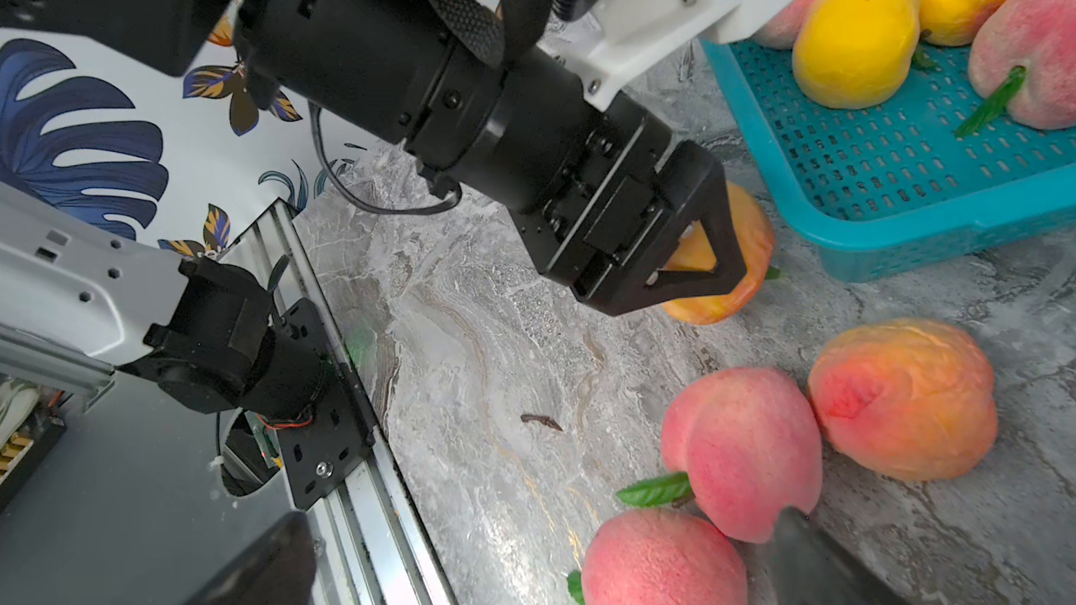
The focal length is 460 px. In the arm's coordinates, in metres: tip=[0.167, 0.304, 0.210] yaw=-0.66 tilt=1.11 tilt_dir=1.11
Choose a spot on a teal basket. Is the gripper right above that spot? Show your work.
Teal basket: at (1043, 185)
Going straight down, the gripper lands at: (664, 581)
Offset right in the image ≈ 0.169 m
Offset up in the image ≈ 0.118 m
Image right, in the arm's axes = (cos(yaw), sin(yaw)) = (cos(-0.66), sin(-0.66)) = (0.790, -0.613)
Image up, in the arm's axes = (-sin(yaw), cos(yaw)) = (0.613, 0.790)
Move = offset right × image right + offset up × image up = 0.169 × (0.790, -0.613) + 0.118 × (0.613, 0.790) = (0.206, -0.010) m
Goal = tip + move = (0.167, 0.304) + (0.206, -0.010) = (0.373, 0.294) m
Length of the move = √(0.206² + (-0.010)²) = 0.206 m
Lined up (within 0.02 m)? 0.206 ≥ 0.02, so no
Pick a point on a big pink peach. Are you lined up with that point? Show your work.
Big pink peach: at (740, 435)
Going straight down, the gripper lands at: (664, 581)
Offset right in the image ≈ 0.042 m
Offset up in the image ≈ 0.050 m
Image right, in the arm's axes = (cos(yaw), sin(yaw)) = (cos(-0.66), sin(-0.66)) = (0.790, -0.613)
Image up, in the arm's axes = (-sin(yaw), cos(yaw)) = (0.613, 0.790)
Move = offset right × image right + offset up × image up = 0.042 × (0.790, -0.613) + 0.050 × (0.613, 0.790) = (0.064, 0.014) m
Goal = tip + move = (0.167, 0.304) + (0.064, 0.014) = (0.231, 0.318) m
Length of the move = √(0.064² + 0.014²) = 0.066 m
Lined up (within 0.02 m)? 0.066 ≥ 0.02, so no
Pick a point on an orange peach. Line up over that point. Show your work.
Orange peach: at (900, 383)
Going straight down, the gripper lands at: (664, 581)
Offset right in the image ≈ 0.110 m
Offset up in the image ≈ 0.066 m
Image right, in the arm's axes = (cos(yaw), sin(yaw)) = (cos(-0.66), sin(-0.66)) = (0.790, -0.613)
Image up, in the arm's axes = (-sin(yaw), cos(yaw)) = (0.613, 0.790)
Move = offset right × image right + offset up × image up = 0.110 × (0.790, -0.613) + 0.066 × (0.613, 0.790) = (0.127, -0.015) m
Goal = tip + move = (0.167, 0.304) + (0.127, -0.015) = (0.294, 0.289) m
Length of the move = √(0.127² + (-0.015)²) = 0.128 m
Lined up before the move (within 0.02 m)? 0.128 ≥ 0.02, so no
